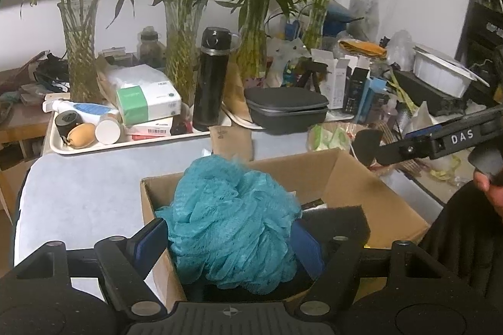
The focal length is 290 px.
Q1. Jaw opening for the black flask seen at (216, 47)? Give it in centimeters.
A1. Approximately 6.0 cm.

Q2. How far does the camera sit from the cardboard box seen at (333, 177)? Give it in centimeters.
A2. Roughly 37.0 cm.

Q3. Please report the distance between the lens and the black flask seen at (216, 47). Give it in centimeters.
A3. Maybe 55.2 cm.

